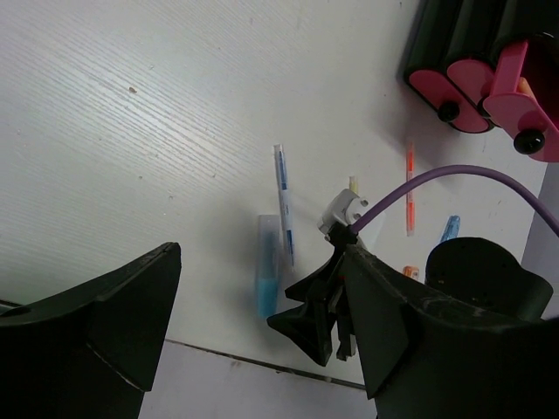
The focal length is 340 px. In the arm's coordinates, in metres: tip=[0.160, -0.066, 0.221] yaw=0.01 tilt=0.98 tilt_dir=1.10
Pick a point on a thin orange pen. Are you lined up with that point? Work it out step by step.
Thin orange pen: pixel (410, 207)
Where the gripper would land, going straight down: (141, 218)
Gap right in the image ≈ 0.398 m
Gap up in the image ≈ 0.002 m
Image right, in the arm's axes = (cos(yaw), sin(yaw)) = (cos(0.01), sin(0.01)) = (1.000, 0.010)
Image up, in the arm's axes = (-sin(yaw), cos(yaw)) = (-0.010, 1.000)
Move = gap right × image right + gap up × image up = 0.398 × (1.000, 0.010) + 0.002 × (-0.010, 1.000) = (0.398, 0.006) m
Goal = tip + move = (0.160, -0.066) + (0.398, 0.006) = (0.558, -0.060) m
Length of the move = √(0.398² + 0.006²) = 0.398 m
Lined up (within 0.02 m)? 0.398 ≥ 0.02, so no
